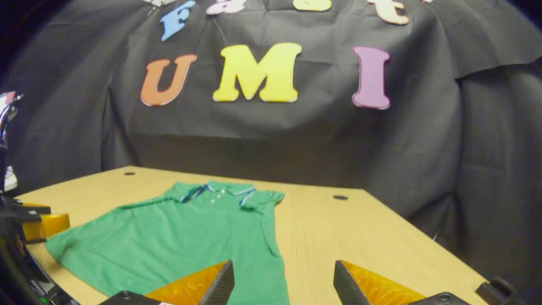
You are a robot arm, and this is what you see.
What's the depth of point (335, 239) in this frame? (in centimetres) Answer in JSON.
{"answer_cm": 35.8}
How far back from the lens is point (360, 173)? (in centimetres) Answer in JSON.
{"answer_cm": 76.8}
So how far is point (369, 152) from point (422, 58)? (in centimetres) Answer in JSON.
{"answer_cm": 59.8}
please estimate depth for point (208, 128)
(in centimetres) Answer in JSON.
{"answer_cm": 81.9}
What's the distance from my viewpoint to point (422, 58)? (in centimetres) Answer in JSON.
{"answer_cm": 65.4}
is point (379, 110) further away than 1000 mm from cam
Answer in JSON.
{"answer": false}
